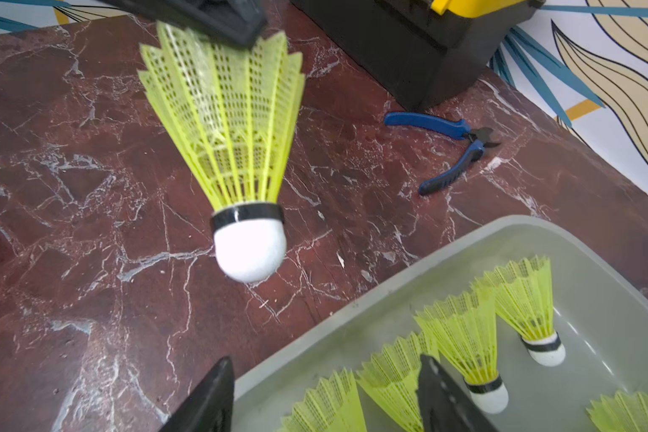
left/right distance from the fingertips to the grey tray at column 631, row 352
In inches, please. 9.8 to the right
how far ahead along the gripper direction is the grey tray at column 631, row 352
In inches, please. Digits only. 3.9
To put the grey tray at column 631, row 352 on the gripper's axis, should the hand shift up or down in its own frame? down
